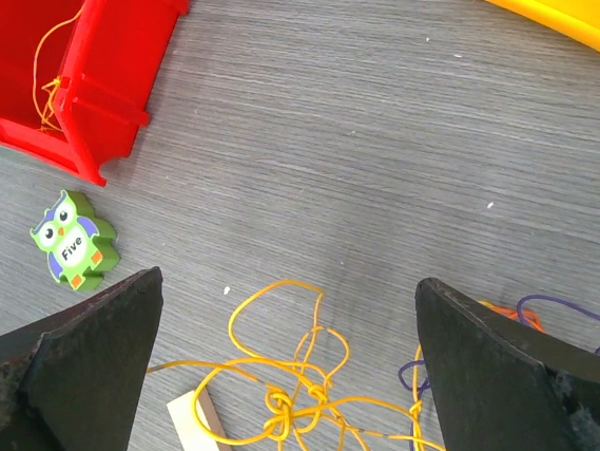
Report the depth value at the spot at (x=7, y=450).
~70 millimetres

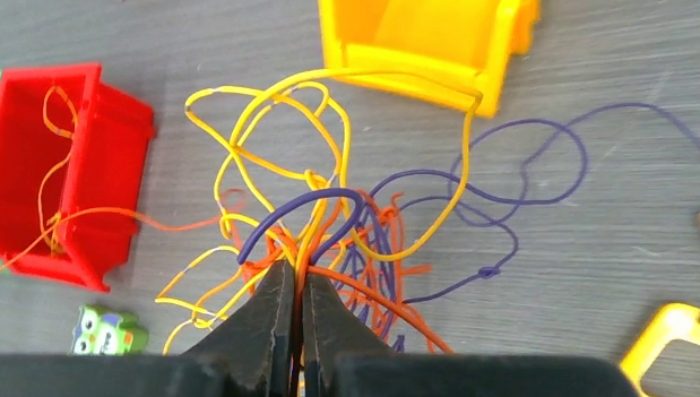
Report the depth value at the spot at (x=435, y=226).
~327 millimetres

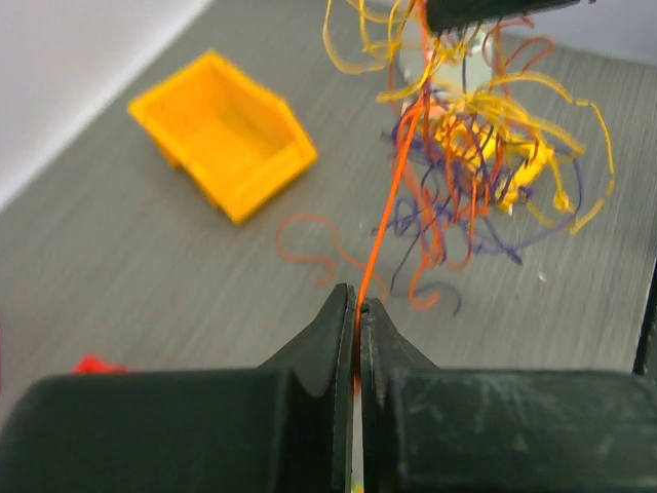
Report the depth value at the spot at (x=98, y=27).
~615 millimetres

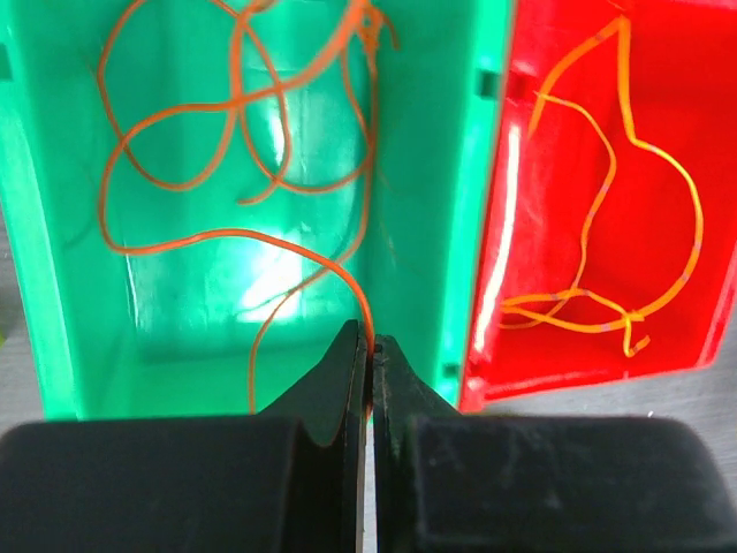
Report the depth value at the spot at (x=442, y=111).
~141 millimetres

